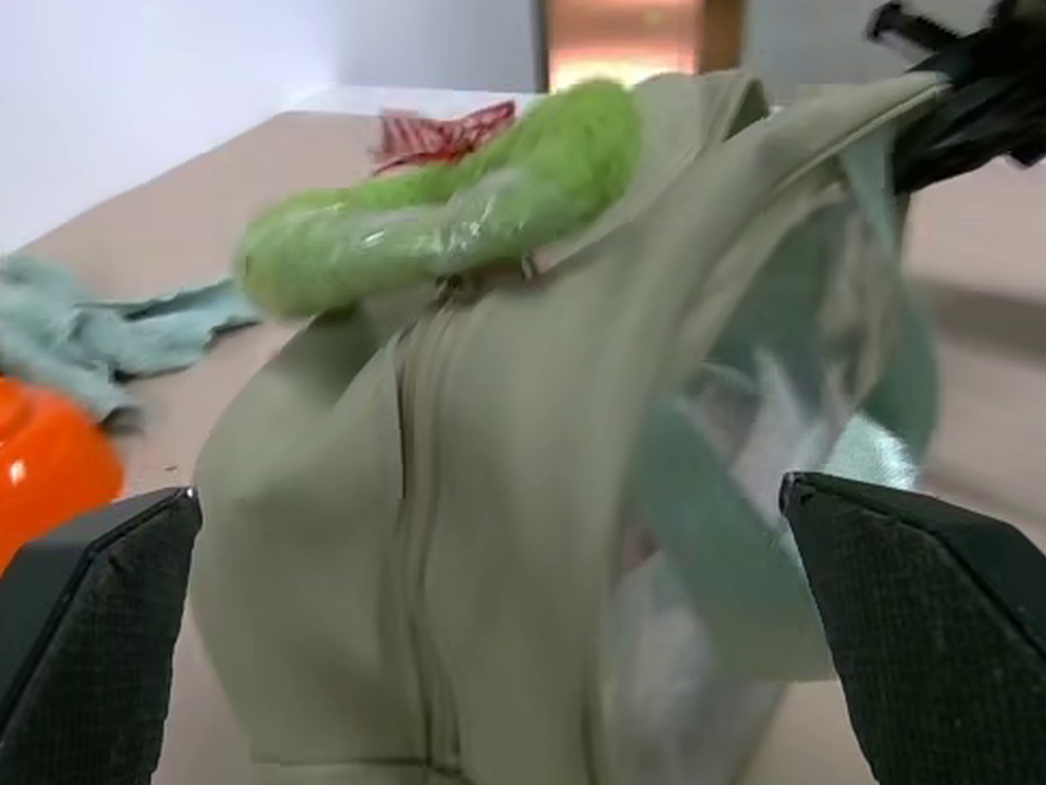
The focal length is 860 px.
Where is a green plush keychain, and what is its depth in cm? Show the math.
Location: (324, 249)
Edge pixels: (246, 291), (638, 138)
Span in the image = sqrt((638 - 246)^2 + (291 - 138)^2) = 421 px
Physical span: about 8.1 cm
Distance = focal length * physical span / span in the image = 860 * 8.1 / 421 = 16.5 cm
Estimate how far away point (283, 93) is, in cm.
83.2
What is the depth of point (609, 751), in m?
0.144
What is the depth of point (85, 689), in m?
0.071
